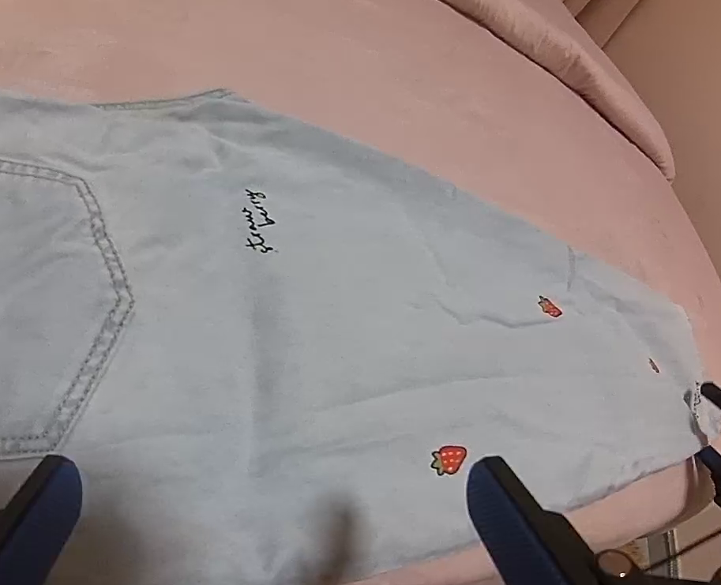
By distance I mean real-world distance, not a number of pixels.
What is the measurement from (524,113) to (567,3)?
1305 millimetres

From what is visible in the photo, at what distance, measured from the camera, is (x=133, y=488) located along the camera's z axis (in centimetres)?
11.9

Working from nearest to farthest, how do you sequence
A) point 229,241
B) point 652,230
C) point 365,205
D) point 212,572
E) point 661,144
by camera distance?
point 212,572 → point 229,241 → point 365,205 → point 652,230 → point 661,144

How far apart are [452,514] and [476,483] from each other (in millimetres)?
76

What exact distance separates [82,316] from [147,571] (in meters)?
0.083

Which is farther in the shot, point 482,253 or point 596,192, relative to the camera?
point 596,192

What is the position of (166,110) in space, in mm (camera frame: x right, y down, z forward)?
(-89, -88, 206)

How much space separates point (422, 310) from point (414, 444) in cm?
6.6

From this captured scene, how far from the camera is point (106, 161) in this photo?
0.568 ft

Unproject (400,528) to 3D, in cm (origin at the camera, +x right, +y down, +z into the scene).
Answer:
(1.7, 8.3, 15.9)

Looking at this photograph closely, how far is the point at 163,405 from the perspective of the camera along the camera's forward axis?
13.8 centimetres

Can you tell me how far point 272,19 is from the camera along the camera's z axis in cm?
32.2

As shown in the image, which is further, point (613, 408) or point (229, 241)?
point (613, 408)

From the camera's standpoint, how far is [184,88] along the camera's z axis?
0.225m

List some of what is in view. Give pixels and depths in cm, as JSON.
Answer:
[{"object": "pink bed", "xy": [122, 13], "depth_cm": 23.8}]

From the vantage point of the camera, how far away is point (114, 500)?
0.114 m

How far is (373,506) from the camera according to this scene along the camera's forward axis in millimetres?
157

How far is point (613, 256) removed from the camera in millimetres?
423
